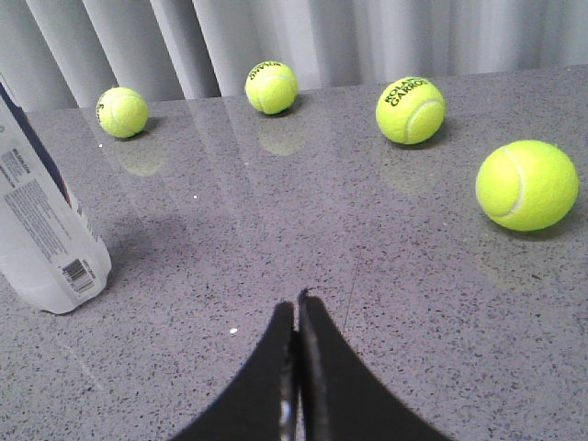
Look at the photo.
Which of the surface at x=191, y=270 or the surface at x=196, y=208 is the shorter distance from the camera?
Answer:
The surface at x=191, y=270
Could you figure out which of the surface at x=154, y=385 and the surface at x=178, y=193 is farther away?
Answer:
The surface at x=178, y=193
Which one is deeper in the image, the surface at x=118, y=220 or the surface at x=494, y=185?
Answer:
The surface at x=118, y=220
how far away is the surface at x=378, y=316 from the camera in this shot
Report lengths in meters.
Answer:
About 0.308m
